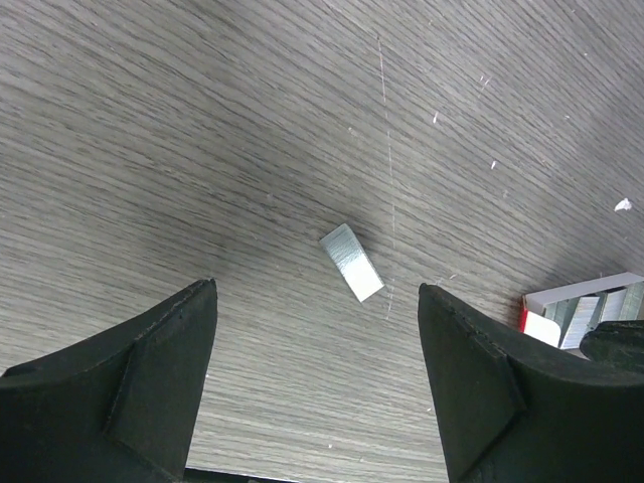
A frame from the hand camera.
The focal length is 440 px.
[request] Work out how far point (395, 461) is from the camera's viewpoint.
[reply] 227 millimetres
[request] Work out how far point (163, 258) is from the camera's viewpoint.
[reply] 146 millimetres
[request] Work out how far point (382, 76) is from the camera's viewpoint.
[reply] 146 millimetres
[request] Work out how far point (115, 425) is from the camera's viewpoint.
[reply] 78 millimetres
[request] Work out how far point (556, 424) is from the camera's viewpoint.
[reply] 62 millimetres
